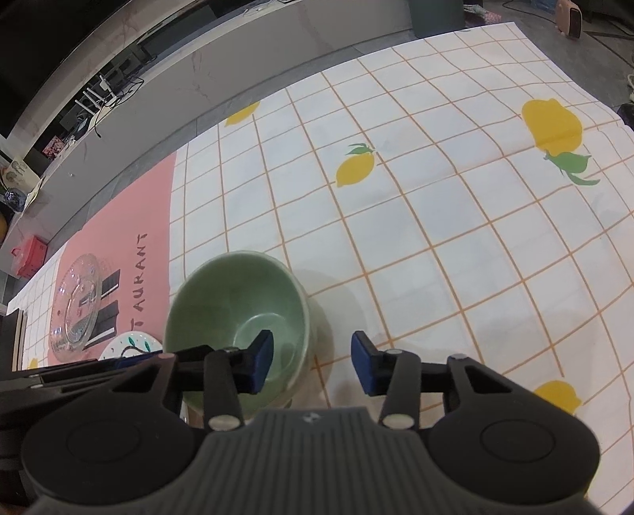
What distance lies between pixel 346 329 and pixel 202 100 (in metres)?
1.329

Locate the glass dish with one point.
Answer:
(77, 301)

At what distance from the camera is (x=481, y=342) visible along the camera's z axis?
0.158 metres

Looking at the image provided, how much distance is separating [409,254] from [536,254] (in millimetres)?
95

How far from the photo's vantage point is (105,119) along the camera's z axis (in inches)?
39.00

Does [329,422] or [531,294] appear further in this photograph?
[531,294]

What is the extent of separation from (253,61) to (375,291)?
126.9 cm

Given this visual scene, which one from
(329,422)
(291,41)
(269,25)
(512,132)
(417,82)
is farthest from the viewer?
(291,41)

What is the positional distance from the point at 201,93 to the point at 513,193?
52.20 inches

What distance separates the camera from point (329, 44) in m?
1.045

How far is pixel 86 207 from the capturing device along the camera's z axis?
51.23 inches

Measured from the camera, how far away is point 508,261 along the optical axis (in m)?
0.170

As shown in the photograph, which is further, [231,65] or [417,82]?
[231,65]

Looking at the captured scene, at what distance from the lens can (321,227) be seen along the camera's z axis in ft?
0.747

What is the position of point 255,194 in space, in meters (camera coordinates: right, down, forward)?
(-0.053, -0.067, 0.267)

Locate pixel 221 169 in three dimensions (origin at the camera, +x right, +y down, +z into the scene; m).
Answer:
(-0.099, -0.107, 0.302)

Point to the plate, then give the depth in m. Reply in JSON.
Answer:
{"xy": [131, 345], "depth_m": 0.236}

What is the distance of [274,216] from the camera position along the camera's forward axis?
0.248 metres

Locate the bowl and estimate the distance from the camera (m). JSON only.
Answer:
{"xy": [238, 309], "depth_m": 0.179}

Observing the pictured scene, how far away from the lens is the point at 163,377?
7.3cm
